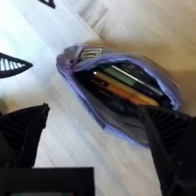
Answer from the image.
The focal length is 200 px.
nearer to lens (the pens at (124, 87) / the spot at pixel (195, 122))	spot at pixel (195, 122)
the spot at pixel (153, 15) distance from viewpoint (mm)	334
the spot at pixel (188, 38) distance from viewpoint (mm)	319
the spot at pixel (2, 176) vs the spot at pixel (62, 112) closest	spot at pixel (2, 176)
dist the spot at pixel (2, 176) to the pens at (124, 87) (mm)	248
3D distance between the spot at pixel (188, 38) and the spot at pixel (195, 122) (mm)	227
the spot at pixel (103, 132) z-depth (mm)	382
